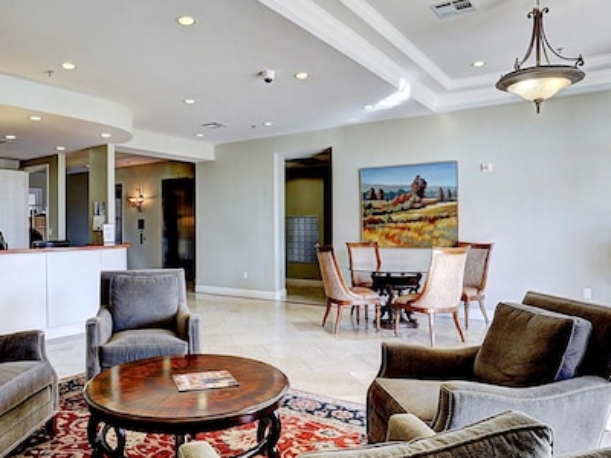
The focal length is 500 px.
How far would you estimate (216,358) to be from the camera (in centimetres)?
279

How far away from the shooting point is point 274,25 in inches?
152

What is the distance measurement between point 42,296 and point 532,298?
16.1 ft

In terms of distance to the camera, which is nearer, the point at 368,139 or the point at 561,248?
the point at 561,248

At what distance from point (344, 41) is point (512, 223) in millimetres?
3595

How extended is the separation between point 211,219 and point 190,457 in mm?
8196

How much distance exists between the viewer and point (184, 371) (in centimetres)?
249

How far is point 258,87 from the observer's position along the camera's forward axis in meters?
5.61

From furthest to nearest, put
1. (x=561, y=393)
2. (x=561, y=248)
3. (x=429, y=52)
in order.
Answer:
(x=561, y=248), (x=429, y=52), (x=561, y=393)

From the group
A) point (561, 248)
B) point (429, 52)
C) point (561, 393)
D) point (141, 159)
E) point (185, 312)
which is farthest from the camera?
point (141, 159)

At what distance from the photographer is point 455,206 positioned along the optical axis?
7096 mm

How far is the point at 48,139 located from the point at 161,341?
187 inches

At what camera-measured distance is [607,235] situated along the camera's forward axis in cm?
620

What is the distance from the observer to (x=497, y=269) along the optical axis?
683 centimetres

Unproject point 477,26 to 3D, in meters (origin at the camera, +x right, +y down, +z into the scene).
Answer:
(1.53, -1.81, 4.75)

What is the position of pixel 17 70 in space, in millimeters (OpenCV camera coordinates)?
(-2804, -1537, 4657)

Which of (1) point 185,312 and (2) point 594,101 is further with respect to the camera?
(2) point 594,101

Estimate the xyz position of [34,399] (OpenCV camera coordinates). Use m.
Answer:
(-1.48, 0.93, 2.53)

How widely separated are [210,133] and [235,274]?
2.55 meters

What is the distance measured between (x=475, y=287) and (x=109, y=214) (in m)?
4.97

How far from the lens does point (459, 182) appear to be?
706cm

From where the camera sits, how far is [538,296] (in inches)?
105

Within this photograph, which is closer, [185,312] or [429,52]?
[185,312]
